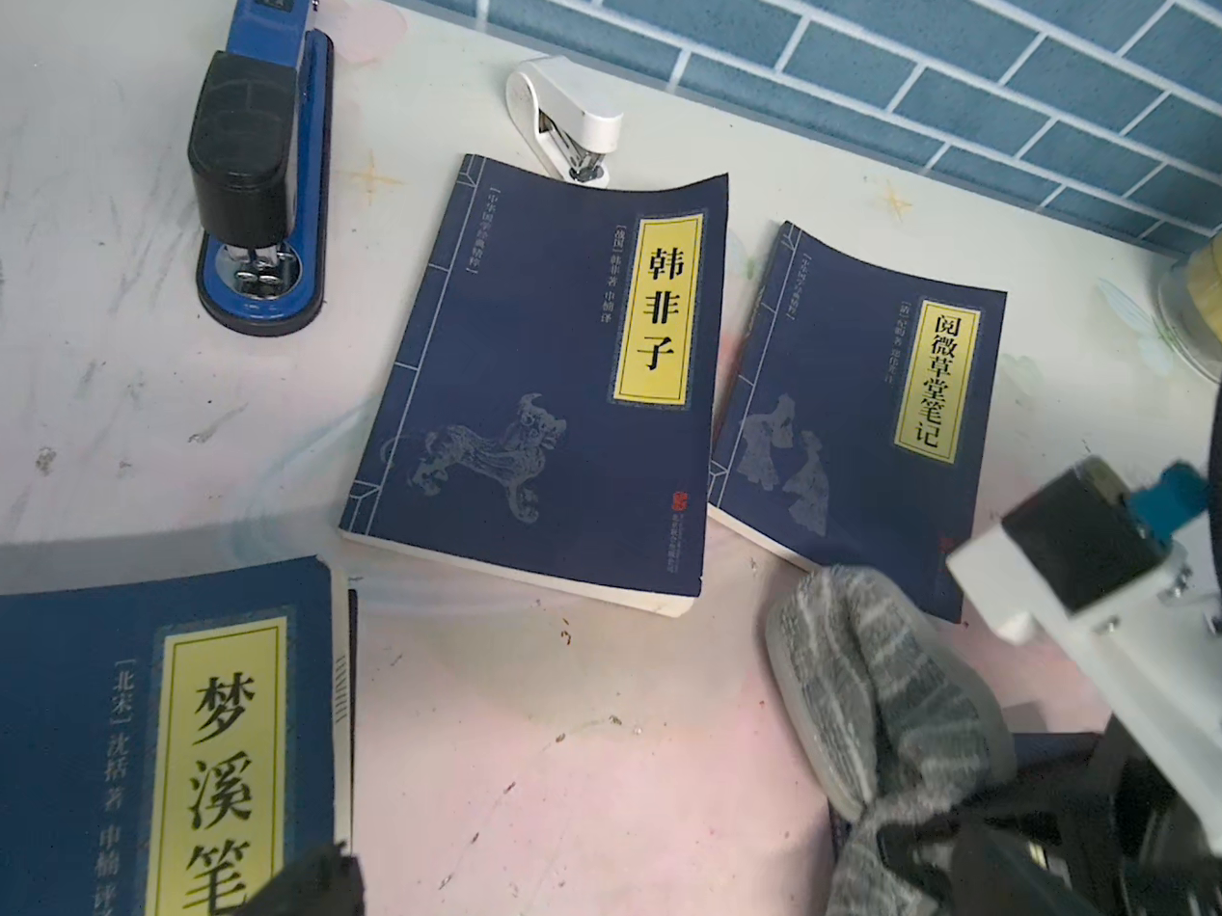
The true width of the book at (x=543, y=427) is 126mm.
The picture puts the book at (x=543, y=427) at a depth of 258mm.
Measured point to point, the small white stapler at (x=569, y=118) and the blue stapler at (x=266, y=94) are 130mm apart.
